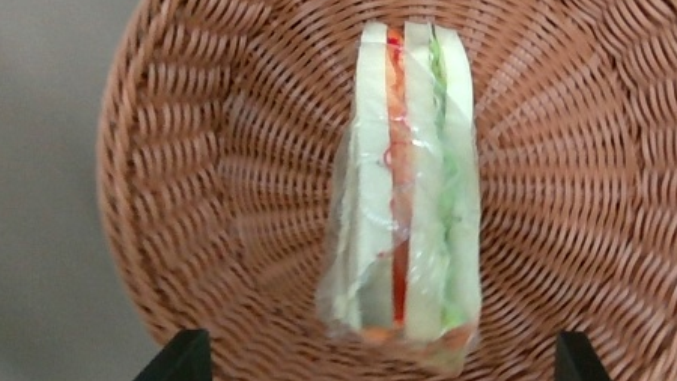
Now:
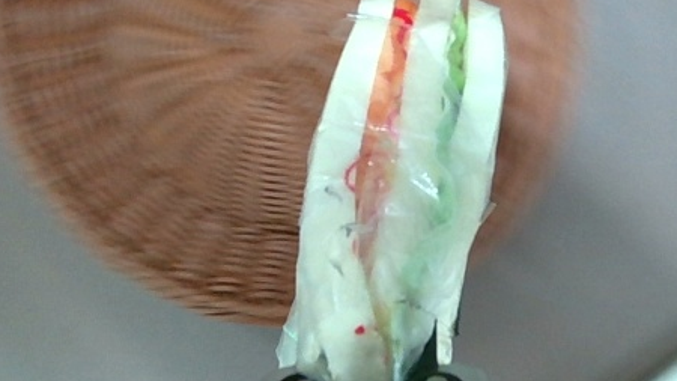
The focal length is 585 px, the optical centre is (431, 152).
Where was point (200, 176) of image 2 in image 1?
hidden
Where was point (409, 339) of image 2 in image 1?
moved
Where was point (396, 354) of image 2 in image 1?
moved
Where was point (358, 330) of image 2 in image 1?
moved
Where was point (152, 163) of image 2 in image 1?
[261, 304]
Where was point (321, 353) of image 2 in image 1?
moved
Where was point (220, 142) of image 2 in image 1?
hidden
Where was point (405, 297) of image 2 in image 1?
moved
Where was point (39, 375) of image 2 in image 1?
out of view
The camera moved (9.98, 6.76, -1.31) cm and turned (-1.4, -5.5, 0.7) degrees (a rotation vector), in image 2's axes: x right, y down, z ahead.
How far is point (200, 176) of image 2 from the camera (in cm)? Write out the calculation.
Same point in image 1: hidden, so can't triangulate
Estimated depth ≈ 33.3 cm
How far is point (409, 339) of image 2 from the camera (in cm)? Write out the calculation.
Same point in image 1: it moved, so can't triangulate
Estimated depth ≈ 12.4 cm
